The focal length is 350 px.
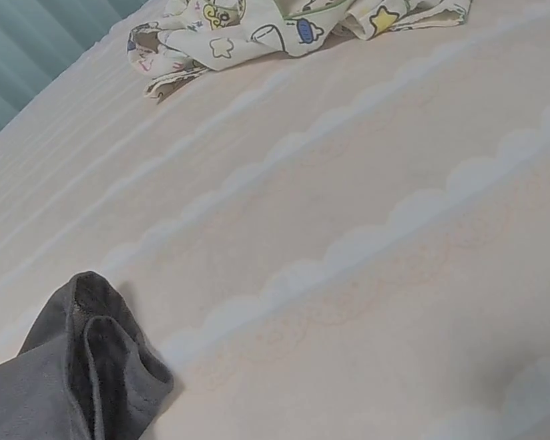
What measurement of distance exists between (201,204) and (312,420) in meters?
0.128

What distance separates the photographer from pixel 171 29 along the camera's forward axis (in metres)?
0.330

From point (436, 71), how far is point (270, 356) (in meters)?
0.175

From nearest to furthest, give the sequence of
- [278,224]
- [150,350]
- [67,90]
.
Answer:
[150,350]
[278,224]
[67,90]

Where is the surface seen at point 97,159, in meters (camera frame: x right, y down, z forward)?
(-0.165, -0.065, 0.307)

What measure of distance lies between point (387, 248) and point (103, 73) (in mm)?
624

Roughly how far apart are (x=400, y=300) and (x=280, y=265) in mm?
50

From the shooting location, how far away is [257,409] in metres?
0.109

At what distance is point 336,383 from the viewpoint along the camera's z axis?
10.7 cm

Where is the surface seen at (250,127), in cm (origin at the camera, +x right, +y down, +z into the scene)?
(-1.4, -5.8, 22.5)

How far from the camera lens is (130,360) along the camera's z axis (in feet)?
0.401

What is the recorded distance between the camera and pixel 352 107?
0.198 meters

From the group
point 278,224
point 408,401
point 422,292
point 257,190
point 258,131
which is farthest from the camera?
point 258,131

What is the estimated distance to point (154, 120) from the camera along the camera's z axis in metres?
0.301

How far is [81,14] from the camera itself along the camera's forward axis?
115.9cm

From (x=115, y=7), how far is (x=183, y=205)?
1.421 metres

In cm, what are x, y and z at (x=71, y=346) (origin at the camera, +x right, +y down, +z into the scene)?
(-8.0, 5.0, 11.6)

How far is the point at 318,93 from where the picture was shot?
220 mm

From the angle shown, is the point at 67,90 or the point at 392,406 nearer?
the point at 392,406

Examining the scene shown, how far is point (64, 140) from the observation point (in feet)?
1.365

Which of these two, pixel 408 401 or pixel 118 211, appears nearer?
pixel 408 401

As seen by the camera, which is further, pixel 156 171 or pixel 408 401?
pixel 156 171

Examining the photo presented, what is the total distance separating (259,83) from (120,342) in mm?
209
